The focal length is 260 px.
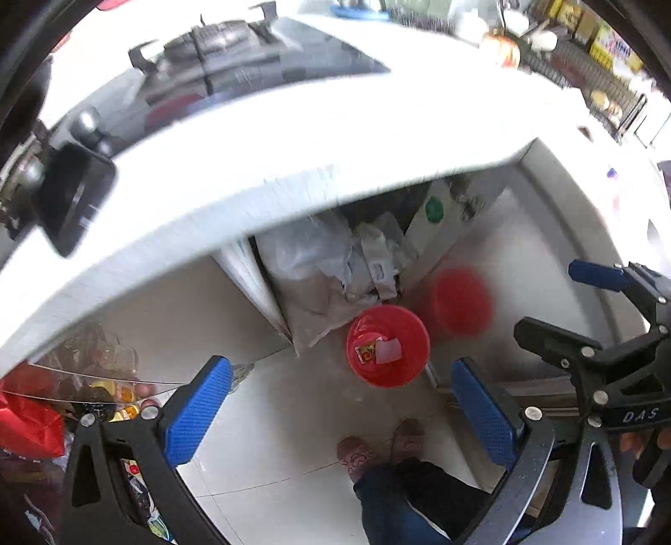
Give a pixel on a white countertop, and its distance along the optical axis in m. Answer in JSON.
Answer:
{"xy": [293, 138], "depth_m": 0.137}

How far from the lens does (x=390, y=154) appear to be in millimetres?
142

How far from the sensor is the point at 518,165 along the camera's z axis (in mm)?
228

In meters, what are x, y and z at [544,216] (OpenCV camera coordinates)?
(0.245, -0.068, 0.225)

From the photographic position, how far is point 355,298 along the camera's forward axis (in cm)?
74.1

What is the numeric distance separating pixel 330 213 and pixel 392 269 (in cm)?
26.5

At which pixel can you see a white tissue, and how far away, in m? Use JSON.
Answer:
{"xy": [388, 351], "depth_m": 0.785}

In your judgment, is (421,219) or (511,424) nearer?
(511,424)

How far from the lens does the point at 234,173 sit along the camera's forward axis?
12.5cm

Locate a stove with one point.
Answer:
(225,36)

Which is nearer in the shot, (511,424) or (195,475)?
(511,424)

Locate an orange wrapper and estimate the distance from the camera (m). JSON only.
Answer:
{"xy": [364, 352], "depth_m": 0.784}

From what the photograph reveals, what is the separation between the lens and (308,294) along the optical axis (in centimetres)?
59.4

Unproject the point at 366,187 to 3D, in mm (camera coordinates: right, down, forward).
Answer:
(20, -55, 161)

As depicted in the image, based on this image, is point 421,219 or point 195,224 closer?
point 195,224

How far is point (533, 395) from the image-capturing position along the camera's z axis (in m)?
0.319

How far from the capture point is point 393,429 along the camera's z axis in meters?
0.746

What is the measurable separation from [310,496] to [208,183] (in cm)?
96.6

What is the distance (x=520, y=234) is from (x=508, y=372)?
0.917 ft

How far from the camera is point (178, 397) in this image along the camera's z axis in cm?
7.3

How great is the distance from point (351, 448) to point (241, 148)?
849 millimetres
